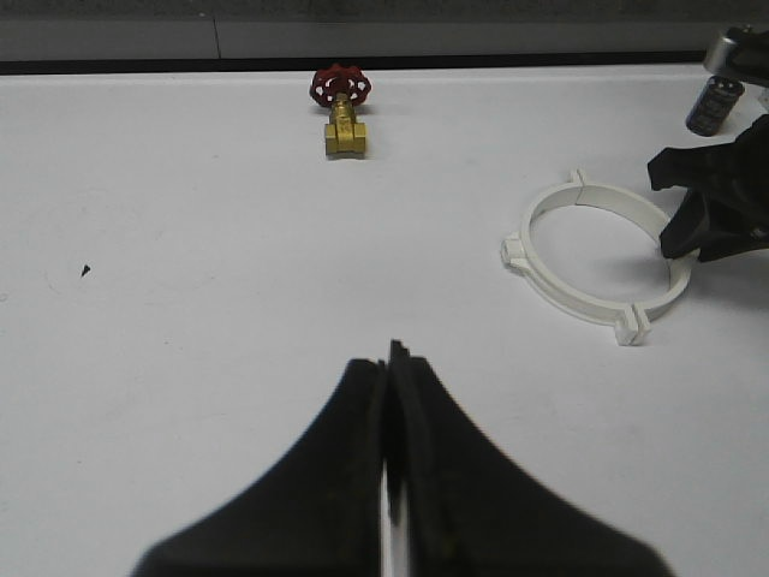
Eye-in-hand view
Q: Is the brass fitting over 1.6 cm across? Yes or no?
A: Yes.
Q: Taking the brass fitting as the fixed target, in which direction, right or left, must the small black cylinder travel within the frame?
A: Left.
